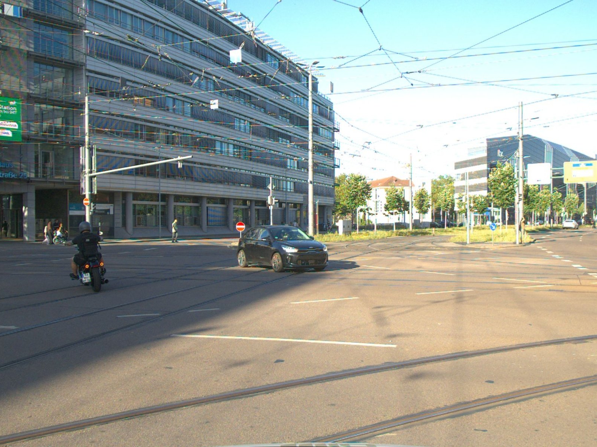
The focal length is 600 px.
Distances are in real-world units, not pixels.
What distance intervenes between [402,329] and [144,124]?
53.3 metres

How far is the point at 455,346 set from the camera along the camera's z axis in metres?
7.34

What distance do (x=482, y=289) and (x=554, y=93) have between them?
30.7 ft

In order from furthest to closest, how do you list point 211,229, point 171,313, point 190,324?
point 211,229
point 171,313
point 190,324

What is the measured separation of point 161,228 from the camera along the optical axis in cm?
5935

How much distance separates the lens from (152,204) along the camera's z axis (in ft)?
200

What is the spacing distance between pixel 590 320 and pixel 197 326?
594 cm

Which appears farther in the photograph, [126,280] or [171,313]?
[126,280]

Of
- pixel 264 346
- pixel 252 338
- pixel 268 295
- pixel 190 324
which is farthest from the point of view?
pixel 268 295

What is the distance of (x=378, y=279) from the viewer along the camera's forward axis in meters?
16.2

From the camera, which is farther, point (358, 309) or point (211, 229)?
point (211, 229)

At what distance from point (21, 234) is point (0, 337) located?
50.7 meters

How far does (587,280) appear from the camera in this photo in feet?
50.5

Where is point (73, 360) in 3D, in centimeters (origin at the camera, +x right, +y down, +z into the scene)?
(-257, 149, 687)

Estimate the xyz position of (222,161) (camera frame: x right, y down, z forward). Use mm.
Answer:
(-8845, -6845, 70036)

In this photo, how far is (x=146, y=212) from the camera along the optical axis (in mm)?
67503

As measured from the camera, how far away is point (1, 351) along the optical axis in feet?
24.0

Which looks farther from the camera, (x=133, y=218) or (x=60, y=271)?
(x=133, y=218)

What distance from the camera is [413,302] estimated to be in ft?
37.7

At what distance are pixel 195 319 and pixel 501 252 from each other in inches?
864

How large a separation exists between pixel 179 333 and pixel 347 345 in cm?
244

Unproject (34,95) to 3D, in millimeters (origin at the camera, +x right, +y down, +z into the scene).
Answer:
(-21428, -9957, 48811)

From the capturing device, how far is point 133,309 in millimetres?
11022
